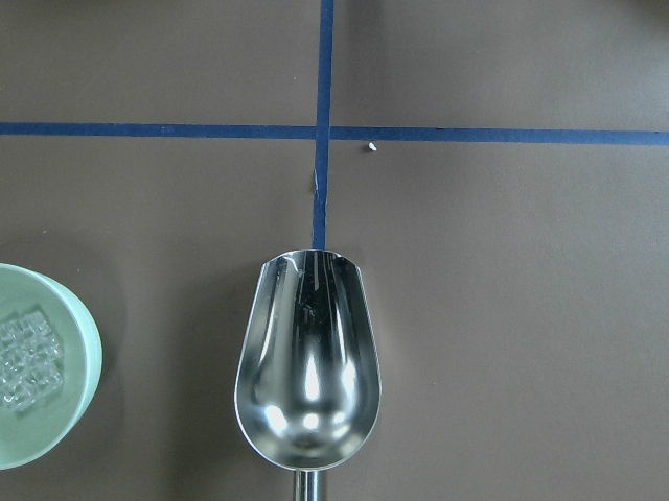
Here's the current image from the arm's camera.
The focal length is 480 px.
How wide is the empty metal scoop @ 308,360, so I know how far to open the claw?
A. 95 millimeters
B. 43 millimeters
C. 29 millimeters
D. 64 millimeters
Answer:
A. 95 millimeters
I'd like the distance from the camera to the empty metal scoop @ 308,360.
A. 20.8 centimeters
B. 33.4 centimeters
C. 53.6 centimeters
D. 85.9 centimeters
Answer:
B. 33.4 centimeters
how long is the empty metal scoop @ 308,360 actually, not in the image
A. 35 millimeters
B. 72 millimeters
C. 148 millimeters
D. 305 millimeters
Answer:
C. 148 millimeters
